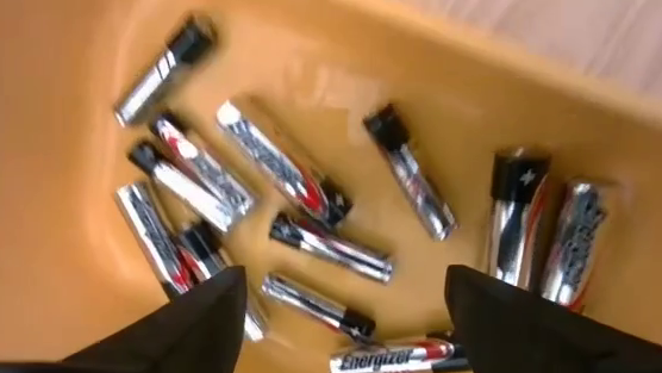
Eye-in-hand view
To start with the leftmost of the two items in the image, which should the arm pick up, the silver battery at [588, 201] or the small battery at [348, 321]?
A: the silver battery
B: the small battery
B
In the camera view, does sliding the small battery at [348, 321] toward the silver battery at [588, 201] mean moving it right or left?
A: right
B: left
A
